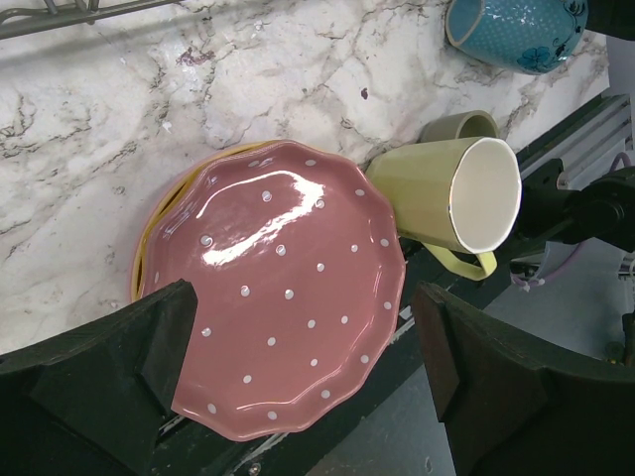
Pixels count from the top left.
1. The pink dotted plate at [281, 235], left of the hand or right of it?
left
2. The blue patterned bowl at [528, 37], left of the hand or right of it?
right
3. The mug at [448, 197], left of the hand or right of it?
right
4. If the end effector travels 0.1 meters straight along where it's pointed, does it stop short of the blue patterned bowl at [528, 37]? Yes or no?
yes
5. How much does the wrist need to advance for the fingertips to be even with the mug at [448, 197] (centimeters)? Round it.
10 centimeters
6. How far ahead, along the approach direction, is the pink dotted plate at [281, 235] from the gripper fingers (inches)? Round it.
4 inches
